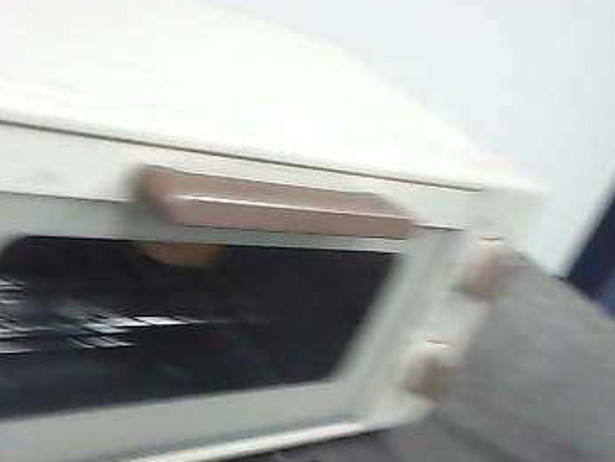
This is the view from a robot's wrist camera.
The range from the camera to the spot at pixel (424, 321) is 0.474 m.
The distance from the spot at pixel (360, 77) to the spot at pixel (424, 321) is 0.159 m.
Judging by eye, the spot at pixel (6, 181) is 0.262 m from the camera.
The estimated depth of the spot at pixel (311, 160) from the camera is 0.336 m.
Ranking the spot at pixel (247, 235) and the spot at pixel (360, 77) by depth, the farther comes out as the spot at pixel (360, 77).
The distance from the camera to the spot at pixel (363, 253) is 0.409 m.
Measured from the camera, the spot at pixel (539, 140) is 1.333 m away.
